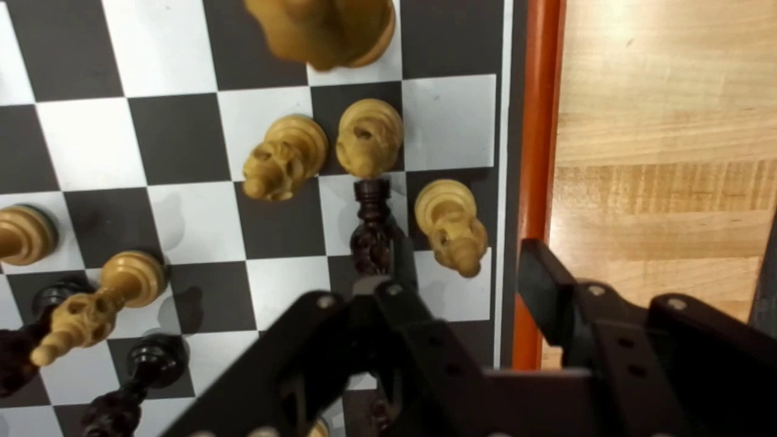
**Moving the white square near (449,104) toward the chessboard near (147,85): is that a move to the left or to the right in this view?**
left

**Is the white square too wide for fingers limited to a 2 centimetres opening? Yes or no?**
yes

